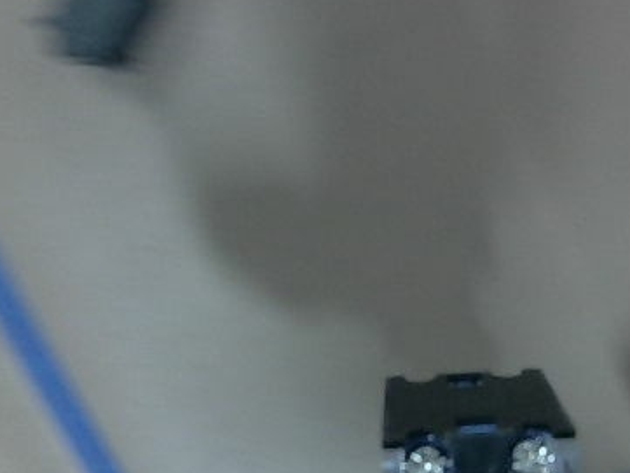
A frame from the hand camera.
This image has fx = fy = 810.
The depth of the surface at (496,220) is 24 centimetres.
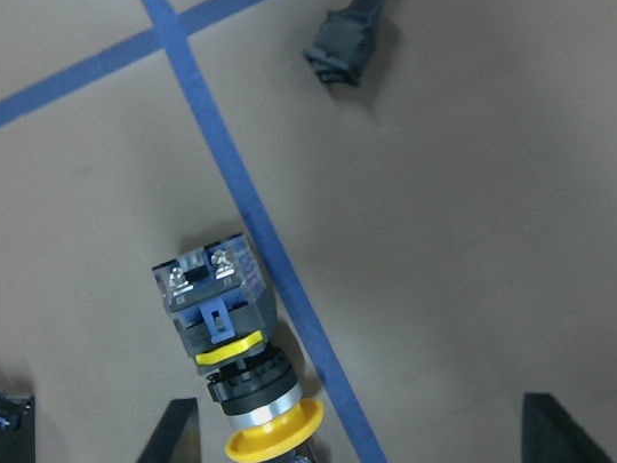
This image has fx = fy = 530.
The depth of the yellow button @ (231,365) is 20 centimetres.
